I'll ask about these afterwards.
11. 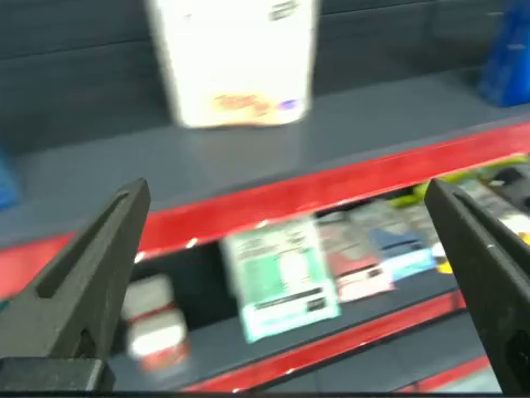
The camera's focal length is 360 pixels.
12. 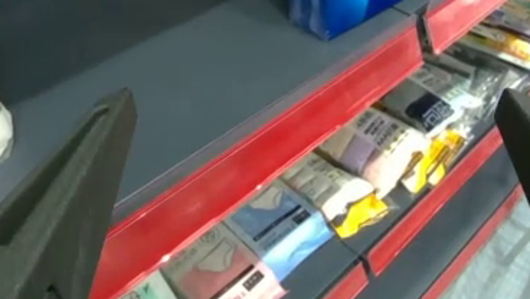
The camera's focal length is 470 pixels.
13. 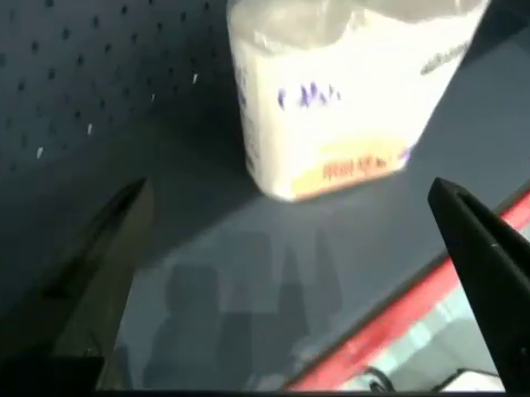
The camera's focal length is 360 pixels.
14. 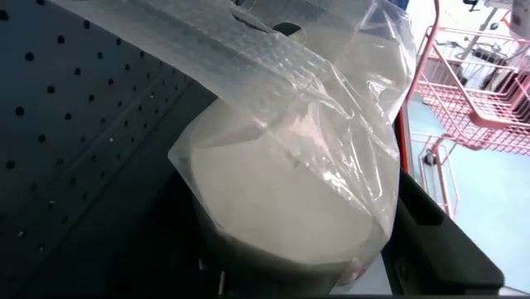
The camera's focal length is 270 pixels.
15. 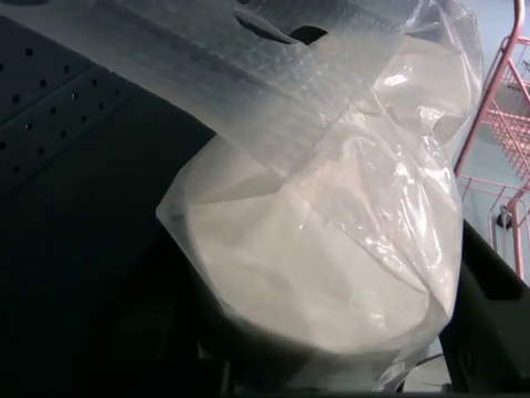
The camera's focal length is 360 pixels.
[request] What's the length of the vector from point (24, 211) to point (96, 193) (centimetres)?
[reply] 5.1 cm
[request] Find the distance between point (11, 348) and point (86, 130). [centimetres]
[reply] 19.8 cm
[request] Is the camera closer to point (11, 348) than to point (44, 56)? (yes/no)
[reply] yes
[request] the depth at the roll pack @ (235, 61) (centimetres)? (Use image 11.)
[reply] 39.5 cm
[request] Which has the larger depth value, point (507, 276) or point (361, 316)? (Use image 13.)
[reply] point (361, 316)
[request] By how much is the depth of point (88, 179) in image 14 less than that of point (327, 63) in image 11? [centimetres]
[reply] 32.5 cm
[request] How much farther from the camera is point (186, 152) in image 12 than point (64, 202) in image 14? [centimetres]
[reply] 9.2 cm
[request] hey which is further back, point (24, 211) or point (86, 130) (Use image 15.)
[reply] point (86, 130)
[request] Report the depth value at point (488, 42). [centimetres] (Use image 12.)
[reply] 107.2 cm
